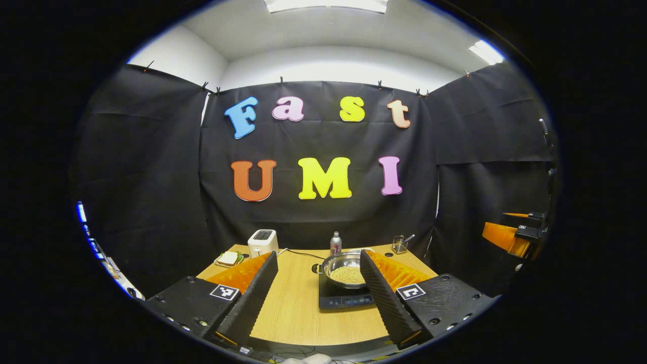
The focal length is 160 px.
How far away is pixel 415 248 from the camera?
974mm

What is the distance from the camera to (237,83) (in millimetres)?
925

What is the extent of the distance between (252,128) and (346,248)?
1053 mm

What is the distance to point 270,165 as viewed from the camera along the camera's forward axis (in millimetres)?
911

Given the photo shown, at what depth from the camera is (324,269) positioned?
544mm

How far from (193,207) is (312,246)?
0.807m

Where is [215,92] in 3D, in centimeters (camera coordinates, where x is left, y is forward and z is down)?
(85.0, 86.9, -83.0)

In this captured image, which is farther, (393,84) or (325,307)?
(393,84)

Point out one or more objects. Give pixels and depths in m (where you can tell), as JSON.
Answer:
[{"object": "bench", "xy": [298, 308]}, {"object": "pot", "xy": [343, 267], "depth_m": 0.616}, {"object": "white toaster", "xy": [262, 242], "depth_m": 0.682}, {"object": "glass", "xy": [399, 244]}, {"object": "small bottle", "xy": [335, 242], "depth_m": 0.733}, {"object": "induction cooktop", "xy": [343, 299], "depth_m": 0.418}]

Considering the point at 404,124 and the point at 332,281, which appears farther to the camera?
the point at 404,124

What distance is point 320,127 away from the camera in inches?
36.94

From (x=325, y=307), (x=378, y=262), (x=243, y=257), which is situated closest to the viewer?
(x=378, y=262)

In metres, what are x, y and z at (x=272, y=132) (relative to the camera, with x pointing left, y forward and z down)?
(0.308, 0.906, -0.357)

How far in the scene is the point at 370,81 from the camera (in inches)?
38.68

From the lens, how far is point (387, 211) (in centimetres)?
95.8

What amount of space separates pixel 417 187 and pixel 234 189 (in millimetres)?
1161

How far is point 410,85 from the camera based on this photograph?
92.0 centimetres

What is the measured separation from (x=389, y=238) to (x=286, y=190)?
30.04 inches
